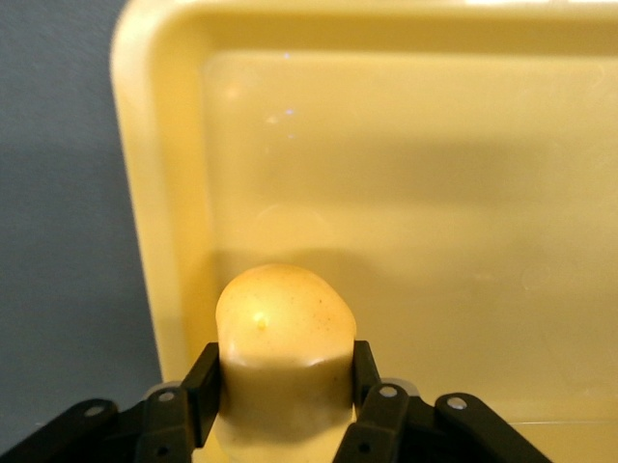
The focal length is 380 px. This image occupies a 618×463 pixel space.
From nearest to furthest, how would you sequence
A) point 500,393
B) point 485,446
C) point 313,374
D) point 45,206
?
point 485,446 < point 313,374 < point 45,206 < point 500,393

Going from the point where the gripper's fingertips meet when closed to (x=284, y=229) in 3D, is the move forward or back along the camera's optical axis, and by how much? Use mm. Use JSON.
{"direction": "forward", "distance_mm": 21}

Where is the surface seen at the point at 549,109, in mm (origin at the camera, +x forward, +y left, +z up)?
(170, -109, 58)

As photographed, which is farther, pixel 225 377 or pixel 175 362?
pixel 175 362

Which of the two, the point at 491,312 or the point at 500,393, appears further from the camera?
the point at 500,393

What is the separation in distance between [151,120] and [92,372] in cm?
15.9

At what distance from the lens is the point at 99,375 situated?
217mm

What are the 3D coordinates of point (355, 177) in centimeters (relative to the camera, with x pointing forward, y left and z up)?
(17.8, -2.1, 2.8)

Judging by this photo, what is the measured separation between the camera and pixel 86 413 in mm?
104

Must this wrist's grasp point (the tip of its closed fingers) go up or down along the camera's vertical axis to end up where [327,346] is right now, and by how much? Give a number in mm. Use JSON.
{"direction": "up", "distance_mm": 21}

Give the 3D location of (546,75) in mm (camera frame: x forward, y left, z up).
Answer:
(165, -104, 71)

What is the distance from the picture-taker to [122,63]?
5.24 inches

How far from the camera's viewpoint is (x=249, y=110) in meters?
0.166

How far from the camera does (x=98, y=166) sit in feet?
0.570

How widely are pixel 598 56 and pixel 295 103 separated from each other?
13.4 centimetres

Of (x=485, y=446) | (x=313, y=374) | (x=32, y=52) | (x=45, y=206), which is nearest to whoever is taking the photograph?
(x=485, y=446)

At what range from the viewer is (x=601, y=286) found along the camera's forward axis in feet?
0.671

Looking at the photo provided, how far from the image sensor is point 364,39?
0.508 feet

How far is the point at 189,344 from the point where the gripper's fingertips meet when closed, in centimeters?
5.3

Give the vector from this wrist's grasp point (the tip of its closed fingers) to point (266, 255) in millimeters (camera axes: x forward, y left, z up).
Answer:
(26, 13, 52)

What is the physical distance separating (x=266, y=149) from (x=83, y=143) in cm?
8.4

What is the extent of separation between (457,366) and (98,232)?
0.210m

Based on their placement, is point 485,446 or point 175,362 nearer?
point 485,446

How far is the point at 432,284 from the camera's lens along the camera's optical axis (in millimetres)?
199

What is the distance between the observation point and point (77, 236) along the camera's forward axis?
186 mm

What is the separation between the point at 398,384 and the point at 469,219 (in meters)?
0.101
